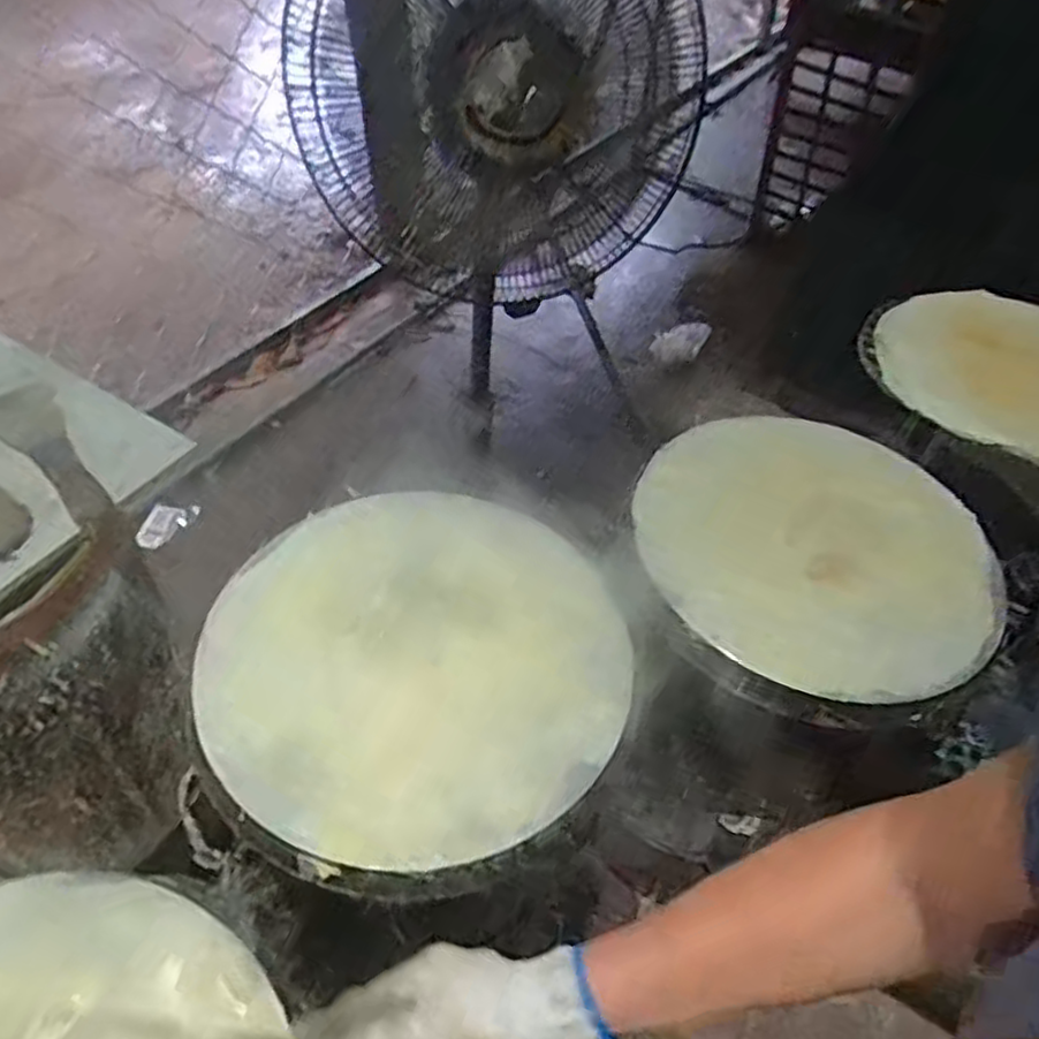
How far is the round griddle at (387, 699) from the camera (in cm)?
72.5
